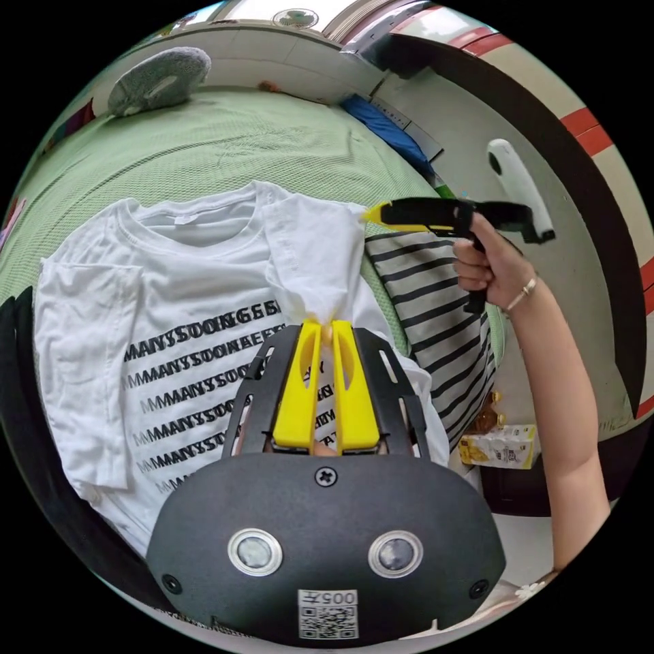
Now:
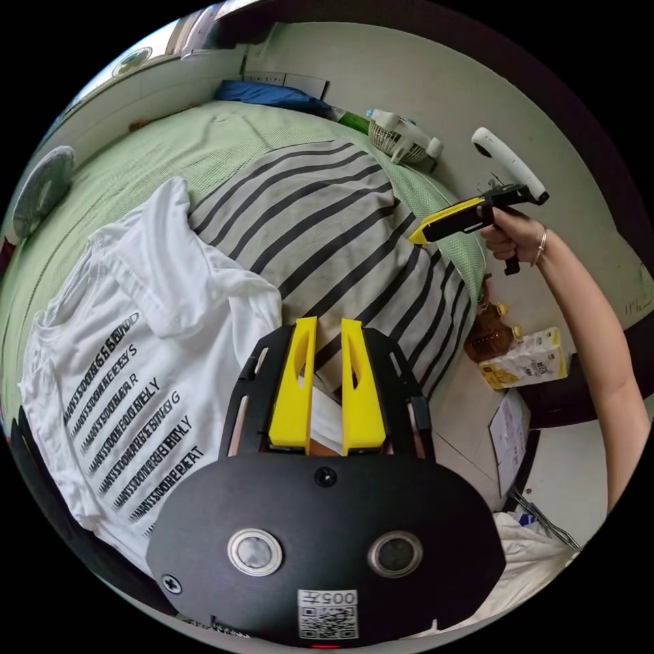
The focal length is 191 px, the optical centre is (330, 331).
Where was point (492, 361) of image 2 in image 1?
[471, 437]
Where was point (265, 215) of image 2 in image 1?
[434, 285]
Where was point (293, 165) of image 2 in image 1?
[449, 254]
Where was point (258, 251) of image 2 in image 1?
[426, 309]
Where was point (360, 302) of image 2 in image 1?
[463, 366]
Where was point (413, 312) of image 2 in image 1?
[477, 380]
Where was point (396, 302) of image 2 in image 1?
[474, 372]
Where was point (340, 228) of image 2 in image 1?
[465, 317]
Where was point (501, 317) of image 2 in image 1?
[492, 403]
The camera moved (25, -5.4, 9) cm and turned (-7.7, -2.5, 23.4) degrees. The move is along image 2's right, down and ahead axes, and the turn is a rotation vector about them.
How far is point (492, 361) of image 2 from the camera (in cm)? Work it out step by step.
Match in image 1: (471, 437)
Lens distortion: too large to triangulate
Depth ≈ 120.8 cm
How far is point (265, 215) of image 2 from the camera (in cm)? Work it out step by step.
Match in image 1: (434, 285)
Lens distortion: too large to triangulate
Depth ≈ 22.7 cm
